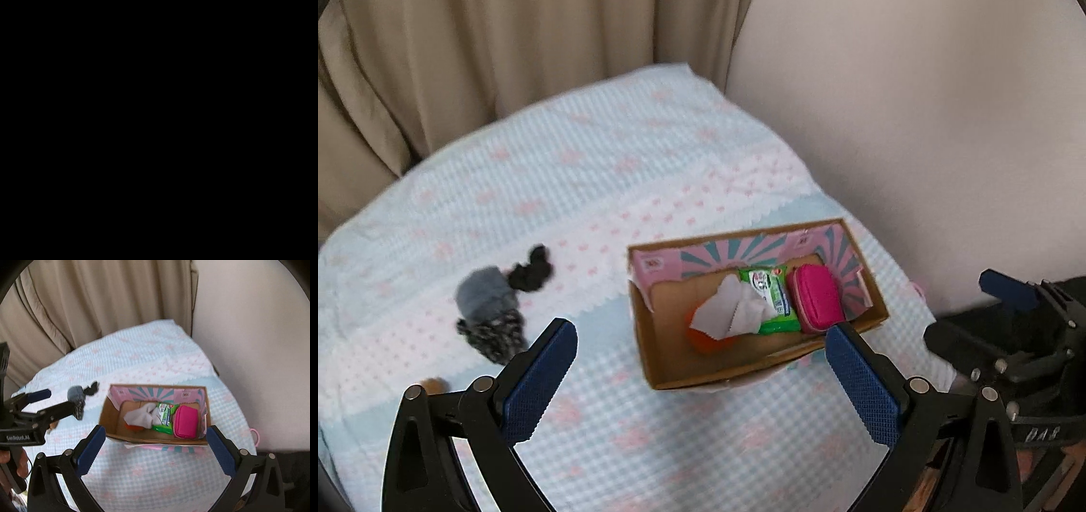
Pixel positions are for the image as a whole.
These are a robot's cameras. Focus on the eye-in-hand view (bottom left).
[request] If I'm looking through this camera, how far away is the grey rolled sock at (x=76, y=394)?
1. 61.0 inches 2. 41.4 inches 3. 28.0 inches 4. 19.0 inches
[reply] 4
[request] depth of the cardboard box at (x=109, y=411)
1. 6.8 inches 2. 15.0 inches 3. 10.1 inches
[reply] 2
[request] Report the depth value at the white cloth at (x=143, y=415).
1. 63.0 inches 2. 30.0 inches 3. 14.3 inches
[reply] 3
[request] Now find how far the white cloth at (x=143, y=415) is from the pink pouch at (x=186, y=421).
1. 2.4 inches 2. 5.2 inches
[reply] 2
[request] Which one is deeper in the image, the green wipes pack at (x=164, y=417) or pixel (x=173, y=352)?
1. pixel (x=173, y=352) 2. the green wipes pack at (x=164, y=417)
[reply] 1
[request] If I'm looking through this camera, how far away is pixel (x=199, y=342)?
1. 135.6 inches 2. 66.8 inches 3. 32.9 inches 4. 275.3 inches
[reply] 3
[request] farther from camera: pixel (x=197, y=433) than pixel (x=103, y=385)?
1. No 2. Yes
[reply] 1
